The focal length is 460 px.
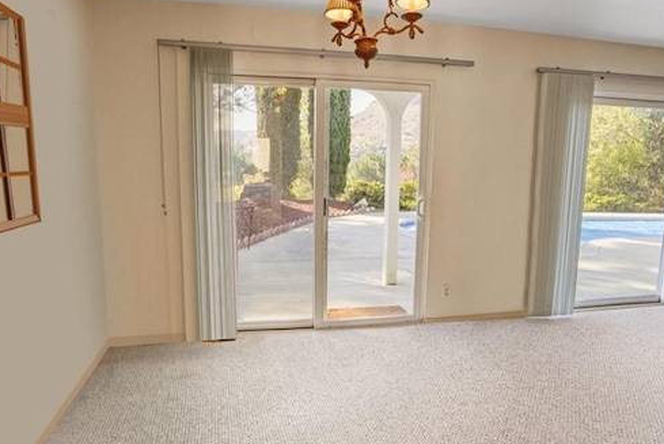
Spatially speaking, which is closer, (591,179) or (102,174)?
(102,174)

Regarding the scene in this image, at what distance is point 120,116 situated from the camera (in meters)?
3.23

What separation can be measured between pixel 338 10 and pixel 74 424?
236cm

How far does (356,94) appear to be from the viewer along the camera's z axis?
11.9 ft

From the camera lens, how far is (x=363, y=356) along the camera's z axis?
3197 millimetres

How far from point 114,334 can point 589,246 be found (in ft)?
13.7

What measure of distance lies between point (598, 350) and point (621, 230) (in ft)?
5.24

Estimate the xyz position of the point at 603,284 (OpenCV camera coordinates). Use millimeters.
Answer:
(2668, 614, 4377)

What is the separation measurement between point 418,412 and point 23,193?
7.22ft

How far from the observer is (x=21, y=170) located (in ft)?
6.83

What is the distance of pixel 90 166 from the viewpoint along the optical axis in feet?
10.0

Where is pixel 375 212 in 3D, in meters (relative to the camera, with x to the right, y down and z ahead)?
(0.38, -0.08, 3.97)

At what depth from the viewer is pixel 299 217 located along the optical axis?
361cm

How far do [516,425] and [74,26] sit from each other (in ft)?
11.1

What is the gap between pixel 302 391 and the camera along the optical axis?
2.71m

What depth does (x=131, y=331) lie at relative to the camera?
11.2 feet

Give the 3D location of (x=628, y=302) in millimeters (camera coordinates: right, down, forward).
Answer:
(2888, 781, 4330)

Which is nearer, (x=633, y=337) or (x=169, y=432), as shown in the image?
(x=169, y=432)

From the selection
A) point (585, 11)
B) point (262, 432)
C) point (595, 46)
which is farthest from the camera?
point (595, 46)

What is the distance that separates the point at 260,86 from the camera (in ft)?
11.3

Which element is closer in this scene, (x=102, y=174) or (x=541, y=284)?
(x=102, y=174)

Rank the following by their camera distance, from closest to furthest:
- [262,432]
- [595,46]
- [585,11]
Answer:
[262,432] < [585,11] < [595,46]

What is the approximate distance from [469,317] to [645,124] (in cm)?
244
